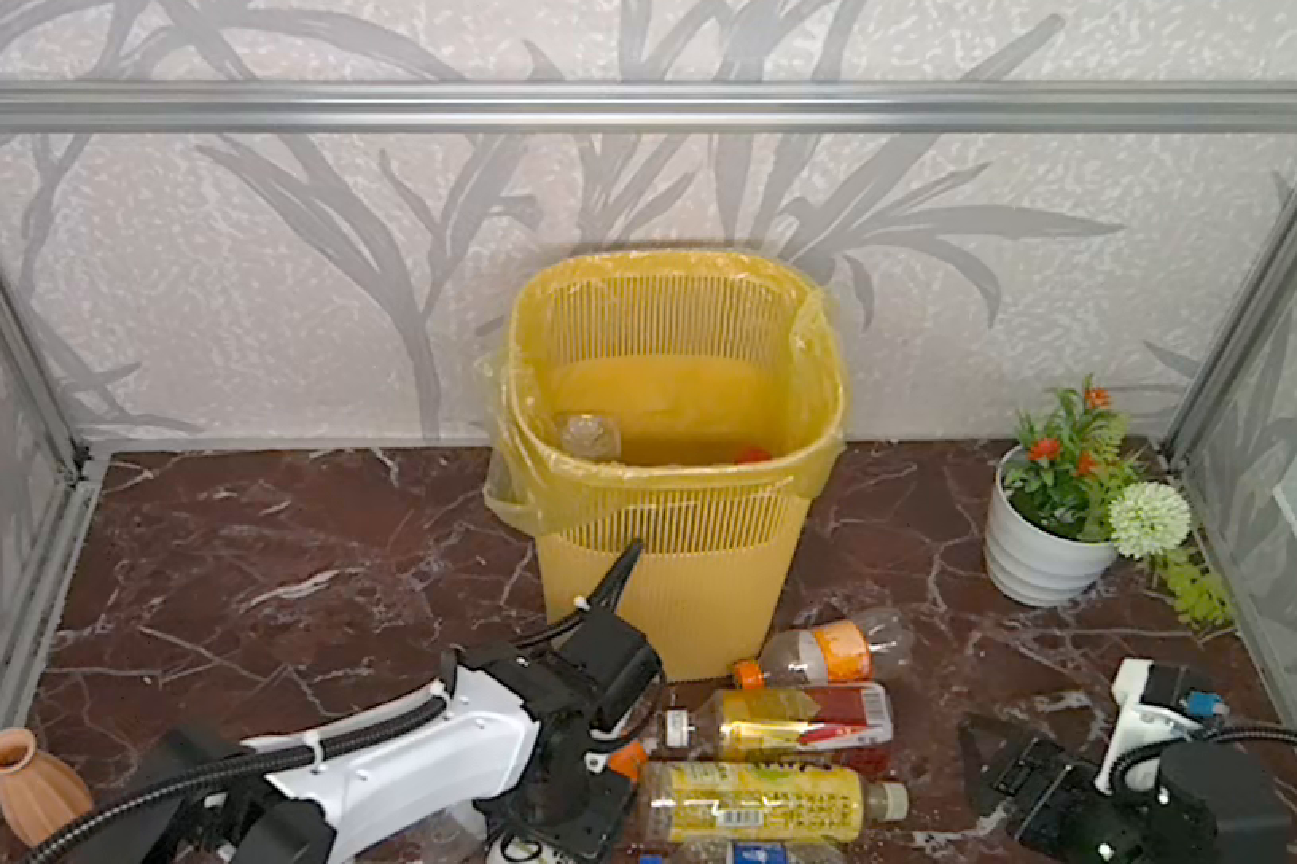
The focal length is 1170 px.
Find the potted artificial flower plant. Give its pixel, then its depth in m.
(1078, 492), 1.000 m
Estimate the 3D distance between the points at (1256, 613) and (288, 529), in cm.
95.5
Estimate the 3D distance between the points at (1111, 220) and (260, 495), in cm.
86.0
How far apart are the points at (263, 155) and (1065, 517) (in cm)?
77.8
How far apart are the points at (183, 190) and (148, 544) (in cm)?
34.3
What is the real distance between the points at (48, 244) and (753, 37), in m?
0.655
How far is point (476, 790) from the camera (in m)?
0.638
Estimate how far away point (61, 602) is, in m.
1.121
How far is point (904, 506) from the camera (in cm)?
119.0
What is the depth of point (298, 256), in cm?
109.5
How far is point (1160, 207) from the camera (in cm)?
106.1
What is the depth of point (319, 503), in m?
1.192
